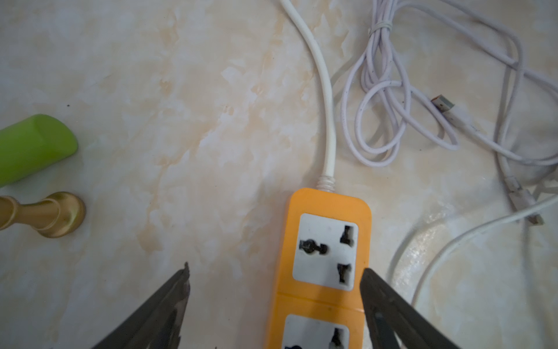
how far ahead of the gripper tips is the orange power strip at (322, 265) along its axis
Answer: 0.008 m.
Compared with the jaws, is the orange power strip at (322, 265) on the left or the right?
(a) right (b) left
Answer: a
